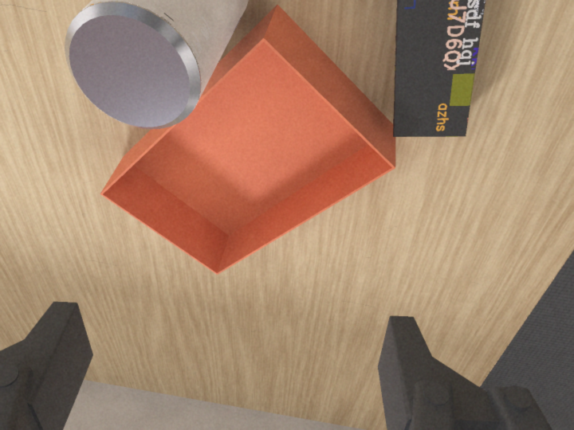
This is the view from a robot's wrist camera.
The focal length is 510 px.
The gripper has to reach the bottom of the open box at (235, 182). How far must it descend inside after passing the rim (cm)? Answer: 5
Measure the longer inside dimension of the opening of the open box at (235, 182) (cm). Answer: 19
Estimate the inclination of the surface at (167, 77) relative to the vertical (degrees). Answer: 90
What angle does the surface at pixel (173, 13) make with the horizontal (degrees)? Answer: 90
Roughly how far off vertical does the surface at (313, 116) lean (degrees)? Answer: 90
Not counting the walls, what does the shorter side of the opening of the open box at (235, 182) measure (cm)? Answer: 12
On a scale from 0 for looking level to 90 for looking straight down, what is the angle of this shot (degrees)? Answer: 45
